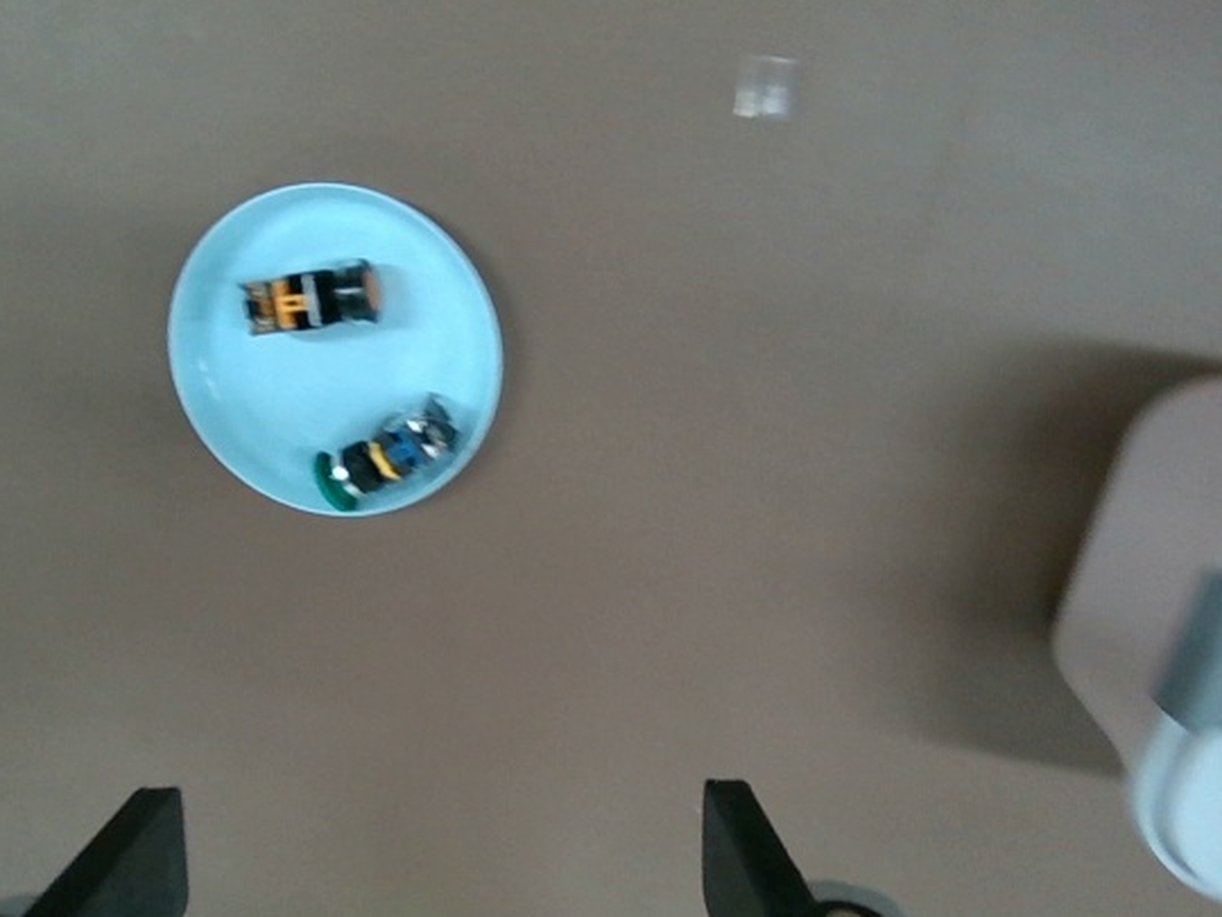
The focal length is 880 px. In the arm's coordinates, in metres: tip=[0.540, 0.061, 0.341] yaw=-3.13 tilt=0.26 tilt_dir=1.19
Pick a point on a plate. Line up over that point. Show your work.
Plate: pixel (279, 399)
Spot straight below the gripper: (547, 380)
Error right in the picture ~ -0.156 m
Error up in the picture ~ -0.011 m
Picture right, in the arm's axes = (cos(yaw), sin(yaw)) = (cos(-3.13), sin(-3.13)) = (-1.000, -0.012)
Picture up, in the arm's axes = (-sin(yaw), cos(yaw)) = (0.012, -1.000)
Move = error right * picture right + error up * picture up = -0.156 * (-1.000, -0.012) + (-0.011) * (0.012, -1.000) = (0.156, 0.013) m
New position = tip + move = (0.540, 0.061) + (0.156, 0.013) = (0.696, 0.074) m
Length of the move = sqrt(0.156**2 + 0.013**2) = 0.157 m
Lined up to begin with (within 0.02 m)? 0.157 >= 0.02, so no
